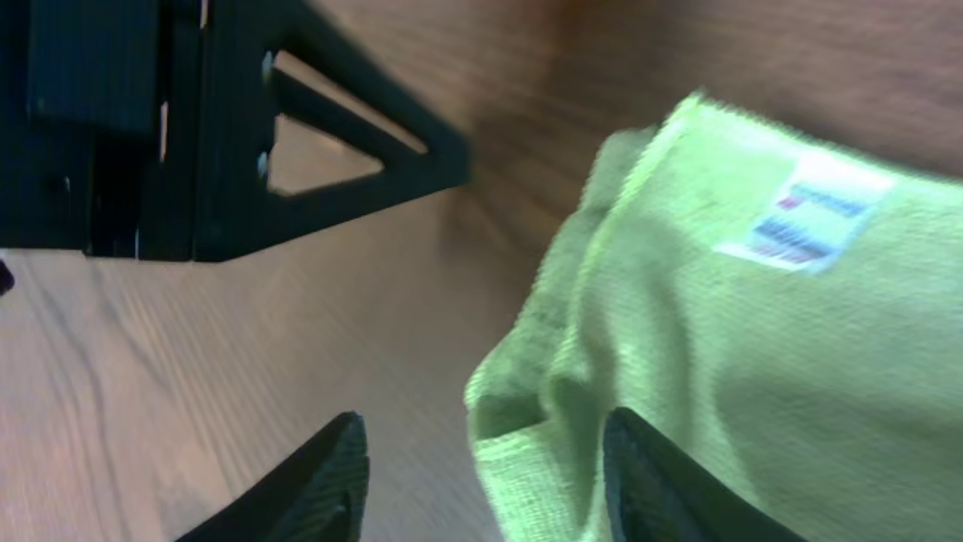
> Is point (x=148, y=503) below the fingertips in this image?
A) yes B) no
A
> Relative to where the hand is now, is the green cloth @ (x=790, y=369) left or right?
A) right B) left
A
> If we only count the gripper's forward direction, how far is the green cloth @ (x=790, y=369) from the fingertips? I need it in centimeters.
1.8 centimeters
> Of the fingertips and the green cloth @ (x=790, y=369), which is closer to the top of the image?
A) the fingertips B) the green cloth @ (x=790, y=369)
B
